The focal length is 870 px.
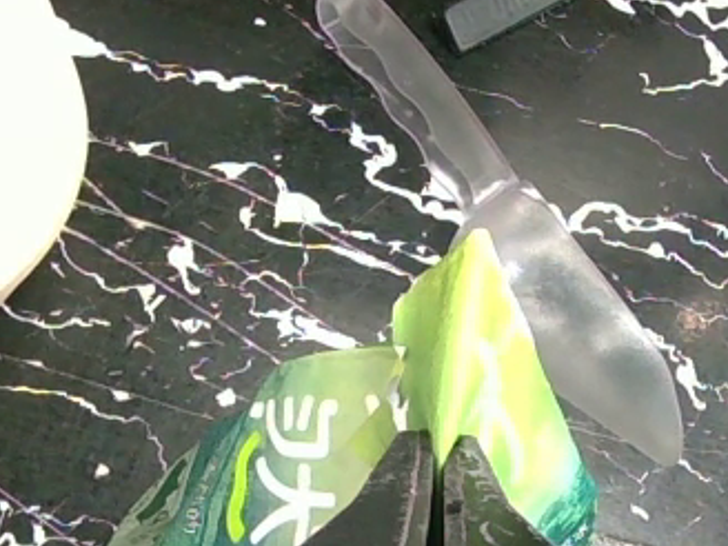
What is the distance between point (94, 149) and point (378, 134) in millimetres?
111

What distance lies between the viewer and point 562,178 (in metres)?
0.375

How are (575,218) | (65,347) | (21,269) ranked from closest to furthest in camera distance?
(21,269) → (65,347) → (575,218)

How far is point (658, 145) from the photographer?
1.284 ft

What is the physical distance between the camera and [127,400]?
0.312m

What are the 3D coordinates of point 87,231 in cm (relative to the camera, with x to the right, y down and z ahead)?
(-10.1, -1.4, 33.1)

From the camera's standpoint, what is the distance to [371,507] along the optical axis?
0.106 m

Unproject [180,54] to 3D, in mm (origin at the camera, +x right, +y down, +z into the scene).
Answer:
(-72, -87, 363)

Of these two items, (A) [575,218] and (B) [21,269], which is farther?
(A) [575,218]

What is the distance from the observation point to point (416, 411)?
153mm

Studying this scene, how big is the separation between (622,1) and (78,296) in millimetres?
282

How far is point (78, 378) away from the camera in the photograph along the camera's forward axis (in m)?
0.312

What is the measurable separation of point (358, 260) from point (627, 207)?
0.124 m

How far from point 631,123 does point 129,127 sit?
0.711 ft

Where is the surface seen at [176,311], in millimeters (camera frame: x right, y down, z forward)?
(-68, 15, 326)

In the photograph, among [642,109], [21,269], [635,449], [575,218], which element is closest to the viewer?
[21,269]

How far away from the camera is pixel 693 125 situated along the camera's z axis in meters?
0.399

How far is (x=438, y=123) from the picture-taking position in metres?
0.372

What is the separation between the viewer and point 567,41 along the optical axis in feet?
1.317

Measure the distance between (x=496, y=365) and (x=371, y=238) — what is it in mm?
201

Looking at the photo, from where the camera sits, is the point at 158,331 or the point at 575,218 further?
the point at 575,218

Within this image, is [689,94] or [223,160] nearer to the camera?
[223,160]

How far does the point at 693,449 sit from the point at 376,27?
0.731ft
